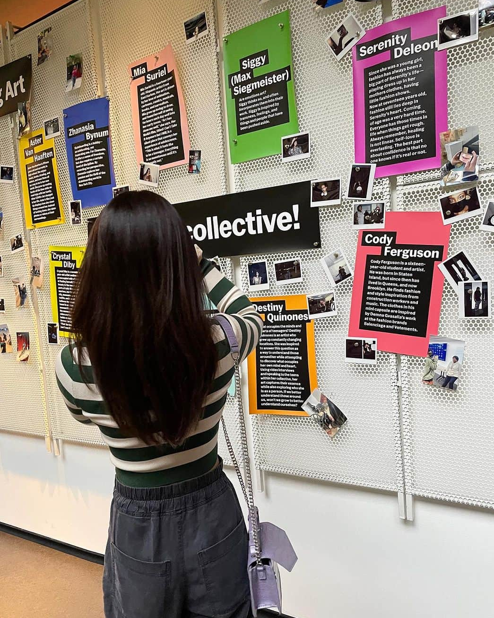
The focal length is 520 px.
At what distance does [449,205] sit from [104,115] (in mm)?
1469

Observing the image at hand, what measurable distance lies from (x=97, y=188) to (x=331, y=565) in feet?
5.80

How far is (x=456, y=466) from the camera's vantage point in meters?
1.51

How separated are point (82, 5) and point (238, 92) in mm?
931

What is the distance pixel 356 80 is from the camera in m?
1.55

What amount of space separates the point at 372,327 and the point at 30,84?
6.40ft

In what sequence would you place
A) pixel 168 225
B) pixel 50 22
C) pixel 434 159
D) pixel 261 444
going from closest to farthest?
pixel 168 225 < pixel 434 159 < pixel 261 444 < pixel 50 22

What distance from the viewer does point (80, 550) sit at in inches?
105

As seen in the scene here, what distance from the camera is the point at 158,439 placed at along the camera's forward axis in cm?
100

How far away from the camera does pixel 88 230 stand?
231 cm

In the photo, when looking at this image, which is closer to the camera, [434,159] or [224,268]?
[434,159]

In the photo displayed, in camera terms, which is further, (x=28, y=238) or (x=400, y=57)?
(x=28, y=238)

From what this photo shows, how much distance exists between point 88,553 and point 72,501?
0.91 feet

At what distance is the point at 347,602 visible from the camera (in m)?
1.81

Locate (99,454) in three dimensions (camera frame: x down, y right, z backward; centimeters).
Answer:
(70, -71, -248)

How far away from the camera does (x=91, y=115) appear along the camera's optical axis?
2.21m

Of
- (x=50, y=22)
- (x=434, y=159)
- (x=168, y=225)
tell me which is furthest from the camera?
(x=50, y=22)

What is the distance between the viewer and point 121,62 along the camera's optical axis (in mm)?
2104

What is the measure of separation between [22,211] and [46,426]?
3.57 ft

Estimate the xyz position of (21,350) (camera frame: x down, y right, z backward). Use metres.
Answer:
(0.21, -1.16, -2.66)

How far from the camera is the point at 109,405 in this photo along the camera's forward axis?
962 mm

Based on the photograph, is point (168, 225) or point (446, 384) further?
point (446, 384)

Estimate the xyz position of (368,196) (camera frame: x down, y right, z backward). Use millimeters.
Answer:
(-340, 367, -1572)
